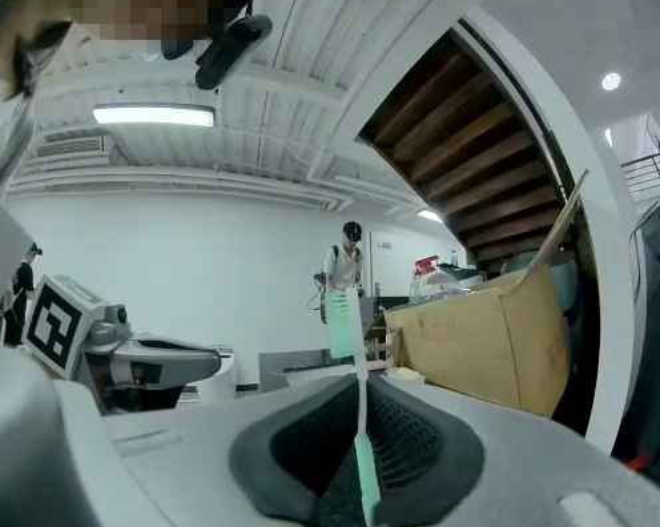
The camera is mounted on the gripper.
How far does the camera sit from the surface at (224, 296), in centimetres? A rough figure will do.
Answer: 233 centimetres.
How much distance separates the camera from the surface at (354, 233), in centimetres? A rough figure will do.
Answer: 175 centimetres.
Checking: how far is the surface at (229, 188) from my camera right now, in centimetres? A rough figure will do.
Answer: 243 centimetres.
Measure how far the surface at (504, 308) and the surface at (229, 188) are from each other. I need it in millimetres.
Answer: 2878 millimetres.
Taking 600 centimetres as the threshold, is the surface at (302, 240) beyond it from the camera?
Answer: No.
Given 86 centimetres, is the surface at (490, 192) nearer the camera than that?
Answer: No.
